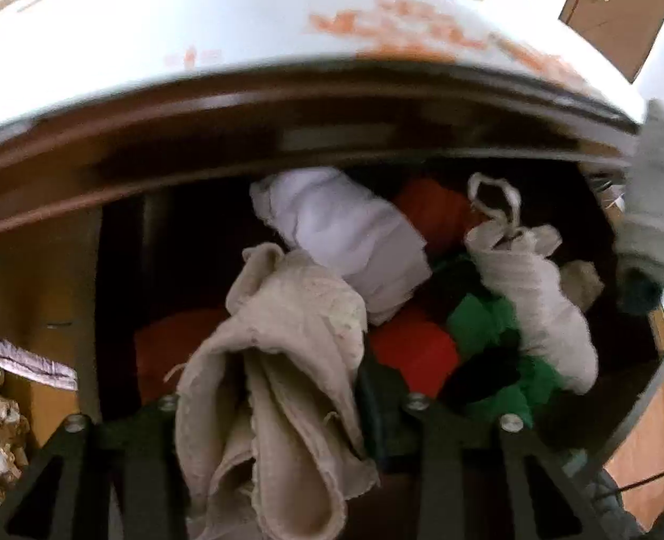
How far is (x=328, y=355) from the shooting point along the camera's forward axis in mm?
85

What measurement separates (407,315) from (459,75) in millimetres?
144

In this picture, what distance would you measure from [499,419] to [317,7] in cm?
19.3

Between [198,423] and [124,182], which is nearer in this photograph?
[198,423]

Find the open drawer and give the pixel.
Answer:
[642,405]

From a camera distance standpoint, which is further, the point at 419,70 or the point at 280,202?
the point at 280,202

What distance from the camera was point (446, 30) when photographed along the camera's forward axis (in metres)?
0.144

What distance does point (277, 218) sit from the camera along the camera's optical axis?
0.229 metres

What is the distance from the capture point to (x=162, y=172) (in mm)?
119

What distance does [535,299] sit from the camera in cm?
18.2

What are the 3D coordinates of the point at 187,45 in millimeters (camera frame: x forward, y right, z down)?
(93, -52, -86)

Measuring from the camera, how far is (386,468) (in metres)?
0.068

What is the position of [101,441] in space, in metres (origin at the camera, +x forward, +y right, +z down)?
(0.058, -0.056, 0.045)

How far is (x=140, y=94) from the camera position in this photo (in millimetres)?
81

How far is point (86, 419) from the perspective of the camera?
0.061 metres

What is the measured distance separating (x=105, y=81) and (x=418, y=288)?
207 millimetres

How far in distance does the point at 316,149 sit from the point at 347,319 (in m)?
0.078
